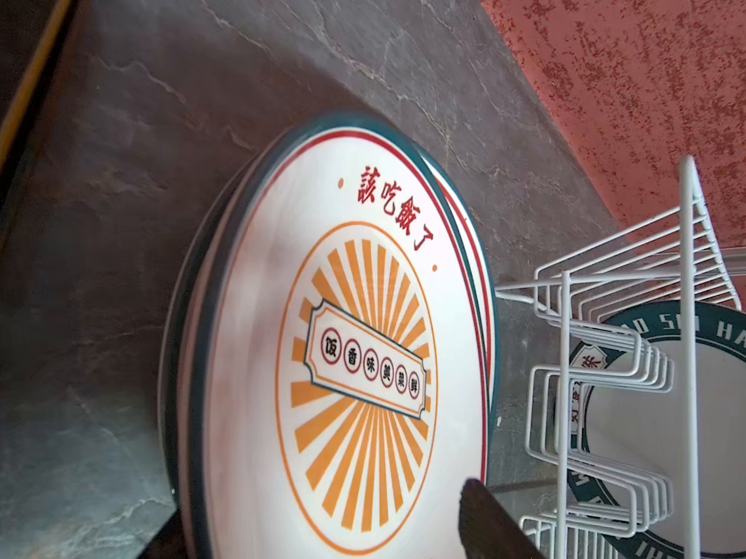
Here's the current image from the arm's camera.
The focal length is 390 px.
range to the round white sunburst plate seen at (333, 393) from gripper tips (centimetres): 6.2
